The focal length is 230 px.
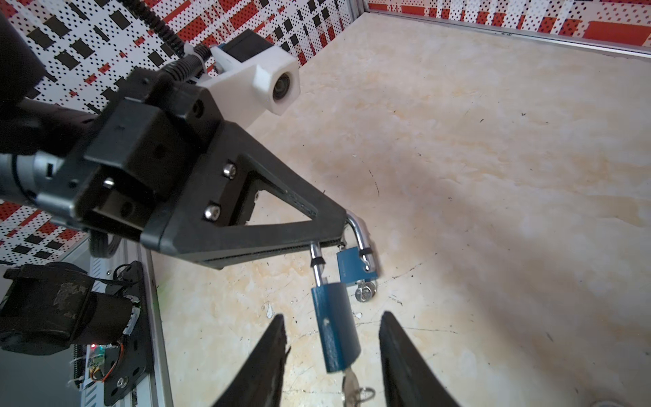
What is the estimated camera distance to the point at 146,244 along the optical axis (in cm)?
9.5

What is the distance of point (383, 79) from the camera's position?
438 millimetres

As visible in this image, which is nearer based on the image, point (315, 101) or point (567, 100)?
point (567, 100)

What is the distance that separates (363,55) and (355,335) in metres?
0.536

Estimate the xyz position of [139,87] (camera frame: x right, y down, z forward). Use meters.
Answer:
(-0.076, -0.042, 0.091)

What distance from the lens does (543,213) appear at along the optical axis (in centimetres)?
24.2

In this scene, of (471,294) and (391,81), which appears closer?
(471,294)

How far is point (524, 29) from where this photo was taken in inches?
16.02

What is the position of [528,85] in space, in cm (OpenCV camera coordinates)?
(28.1, -15.0, 32.2)

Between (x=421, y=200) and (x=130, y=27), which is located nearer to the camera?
(x=421, y=200)

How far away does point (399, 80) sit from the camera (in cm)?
42.2

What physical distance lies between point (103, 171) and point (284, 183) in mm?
69

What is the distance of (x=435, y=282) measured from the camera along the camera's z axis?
0.247m

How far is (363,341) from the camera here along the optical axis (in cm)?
24.4

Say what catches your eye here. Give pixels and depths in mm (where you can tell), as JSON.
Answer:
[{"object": "lock", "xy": [335, 327], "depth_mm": 101}, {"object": "shackle", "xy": [359, 232]}, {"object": "key", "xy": [352, 386], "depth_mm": 91}]

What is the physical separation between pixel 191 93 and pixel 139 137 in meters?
0.028

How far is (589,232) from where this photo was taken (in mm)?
221

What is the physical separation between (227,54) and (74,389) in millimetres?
512
